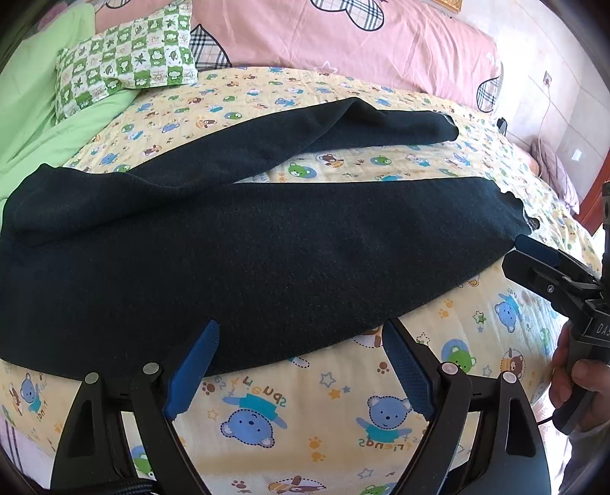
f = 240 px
Prompt: For this image, is the camera closer to pixel 349,131 or not, when compared with pixel 370,334? Reply YES or NO.
Response: NO.

Prompt: Report the depth value at pixel 215,360.
Response: About 4.6 inches.

Prompt: Find the distance between pixel 257,142 and the camera.
Response: About 8.9 inches.

